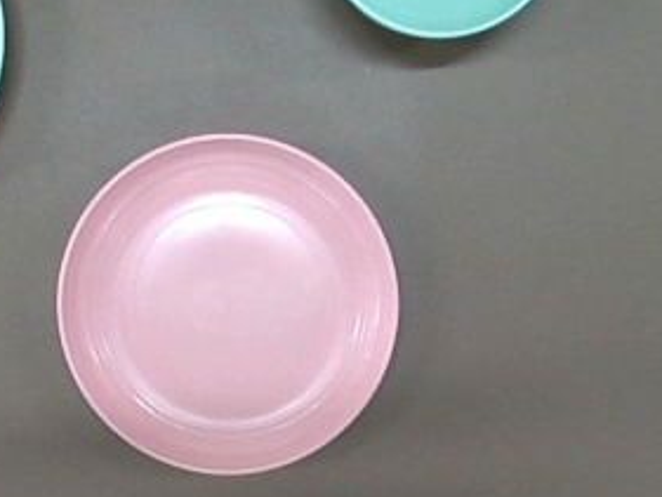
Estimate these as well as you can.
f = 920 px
Q1. Give me the depth of the surface at x=493, y=135. (in cm) A rough figure will do.
A1. It's about 57 cm away.

Q2. Now find how far the surface at x=578, y=161 is from the surface at x=493, y=135. (in cm) A rough figure will do.
A2. Approximately 5 cm.

Q3. Compute the depth of the surface at x=630, y=455 in camera coordinates. (in cm) A rough figure will do.
A3. Estimated at 58 cm.

Q4. What's the depth of the surface at x=53, y=151 in this frame? (in cm) A rough figure will do.
A4. Estimated at 54 cm.

Q5. How far away from the viewer does the surface at x=203, y=48 sit? (in cm) A rough figure will do.
A5. Maybe 55 cm.

